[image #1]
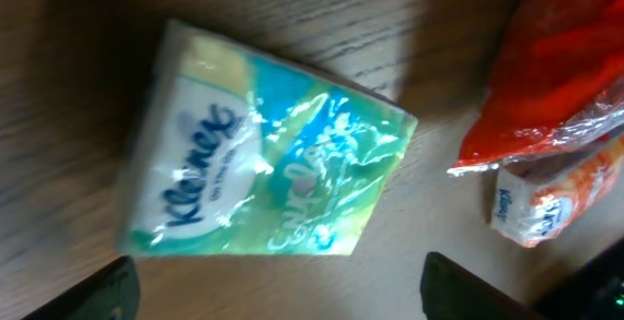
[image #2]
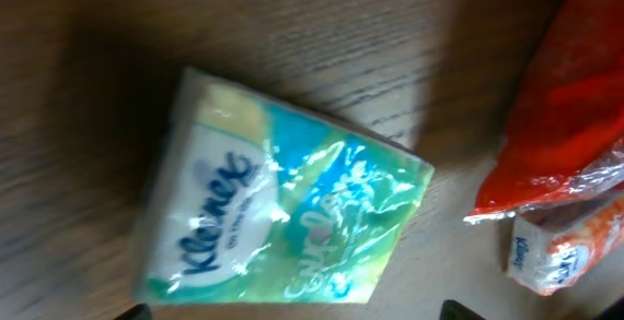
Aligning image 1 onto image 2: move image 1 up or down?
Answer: Down.
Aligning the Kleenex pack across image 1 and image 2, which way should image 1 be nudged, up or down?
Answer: Down.
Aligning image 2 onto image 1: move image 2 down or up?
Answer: Up.
